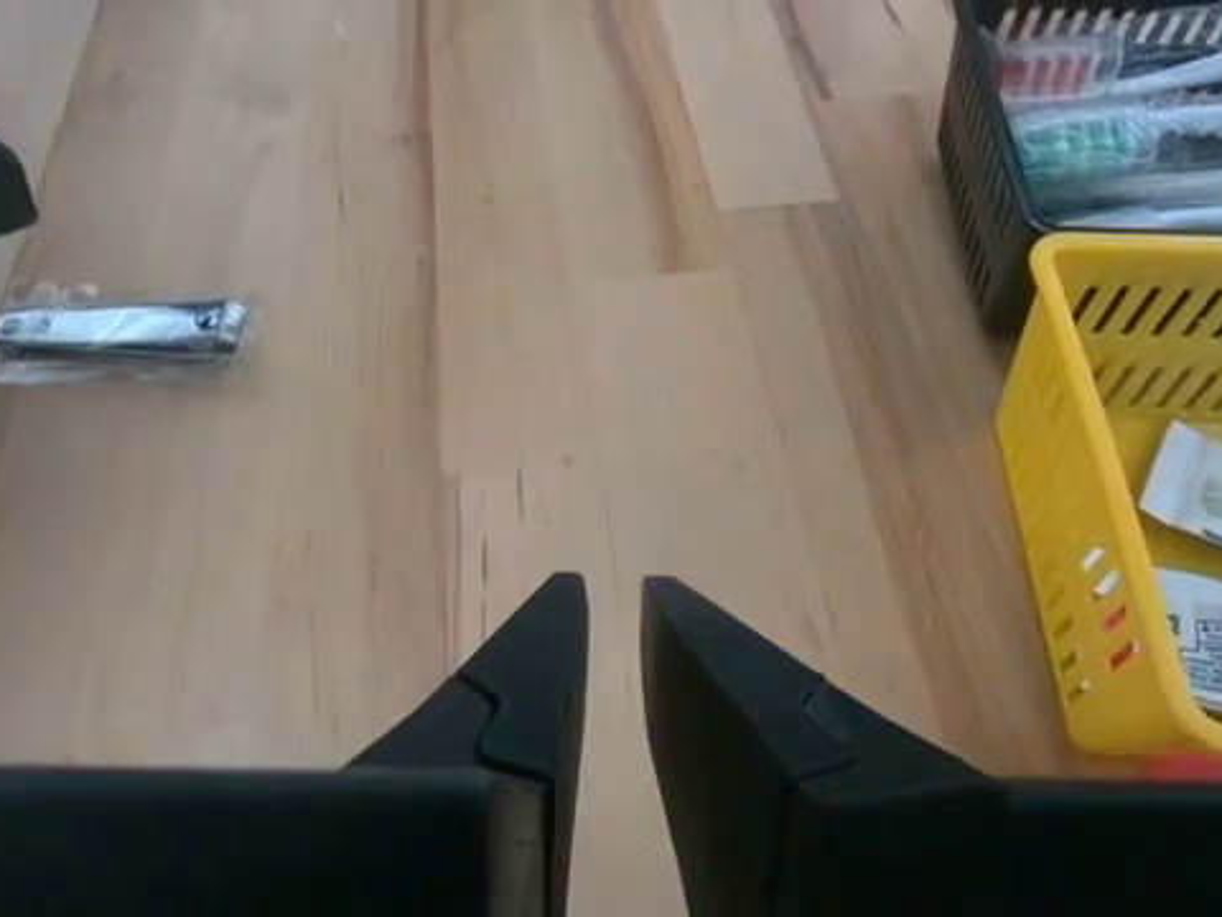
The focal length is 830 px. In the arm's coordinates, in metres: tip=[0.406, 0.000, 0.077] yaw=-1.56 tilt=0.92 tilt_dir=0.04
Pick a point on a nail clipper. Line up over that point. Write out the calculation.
Nail clipper: at (123, 324)
Spot straight below the gripper: (614, 754)
Error right in the image ≈ -0.139 m
Error up in the image ≈ 0.119 m
Image right, in the arm's axes = (cos(yaw), sin(yaw)) = (cos(-1.56), sin(-1.56)) = (0.011, -1.000)
Image up, in the arm's axes = (-sin(yaw), cos(yaw)) = (1.000, 0.011)
Move = error right × image right + error up × image up = -0.139 × (0.011, -1.000) + 0.119 × (1.000, 0.011) = (0.117, 0.140) m
New position = tip + move = (0.406, 0.000) + (0.117, 0.140) = (0.523, 0.140) m
Length of the move = √(0.117² + 0.140²) = 0.182 m
Lined up already (within 0.02 m)? 0.182 ≥ 0.02, so no
